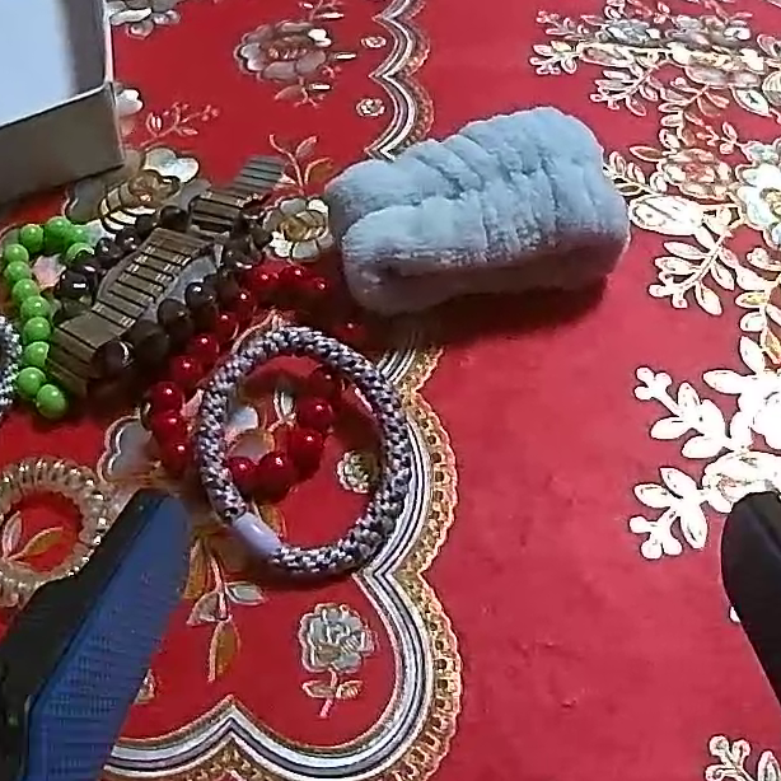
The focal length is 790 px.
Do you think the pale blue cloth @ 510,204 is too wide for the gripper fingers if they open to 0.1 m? no
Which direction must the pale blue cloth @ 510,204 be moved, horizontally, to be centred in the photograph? left
